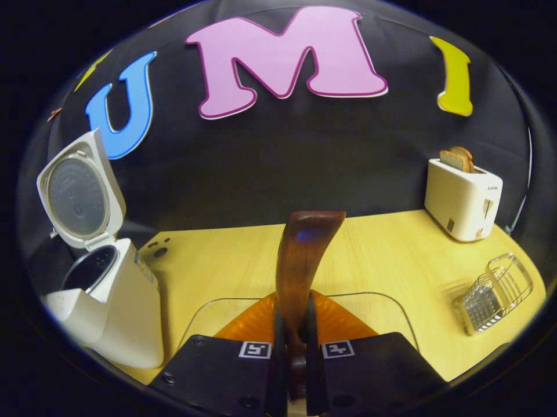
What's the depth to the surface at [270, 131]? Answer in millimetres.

~318 mm.

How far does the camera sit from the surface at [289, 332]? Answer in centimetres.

~8.7 cm.

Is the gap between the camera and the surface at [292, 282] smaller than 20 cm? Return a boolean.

True

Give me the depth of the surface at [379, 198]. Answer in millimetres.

~414 mm.

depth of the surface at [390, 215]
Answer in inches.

~17.0 in.

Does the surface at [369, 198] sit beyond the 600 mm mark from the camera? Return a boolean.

False

